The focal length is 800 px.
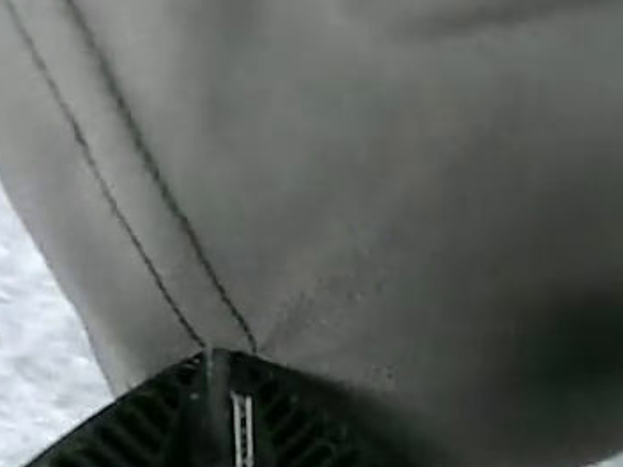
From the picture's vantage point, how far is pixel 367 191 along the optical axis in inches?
4.43

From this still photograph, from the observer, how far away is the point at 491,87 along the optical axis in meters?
0.108

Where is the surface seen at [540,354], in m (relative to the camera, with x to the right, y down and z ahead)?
(0.033, 0.018, 0.120)

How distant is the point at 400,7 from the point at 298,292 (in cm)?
4.2

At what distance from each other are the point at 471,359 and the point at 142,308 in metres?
0.049

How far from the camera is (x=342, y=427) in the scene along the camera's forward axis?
0.107 m

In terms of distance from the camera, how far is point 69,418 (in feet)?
0.405

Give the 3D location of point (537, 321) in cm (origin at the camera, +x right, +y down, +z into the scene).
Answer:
(3.2, 1.3, 11.9)

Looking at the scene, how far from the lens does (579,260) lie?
0.116m

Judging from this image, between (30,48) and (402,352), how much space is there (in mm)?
67

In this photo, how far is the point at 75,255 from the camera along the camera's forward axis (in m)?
0.113

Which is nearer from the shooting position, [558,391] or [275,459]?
[275,459]

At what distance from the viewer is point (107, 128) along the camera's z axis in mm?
107

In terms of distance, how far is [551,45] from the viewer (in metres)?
0.106

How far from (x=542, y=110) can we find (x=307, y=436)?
0.173ft

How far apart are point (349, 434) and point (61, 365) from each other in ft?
0.150

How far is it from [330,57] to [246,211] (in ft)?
0.078

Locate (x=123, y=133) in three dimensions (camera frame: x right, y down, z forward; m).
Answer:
(-0.025, -0.013, 0.107)

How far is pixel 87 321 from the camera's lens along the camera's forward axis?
0.384 feet
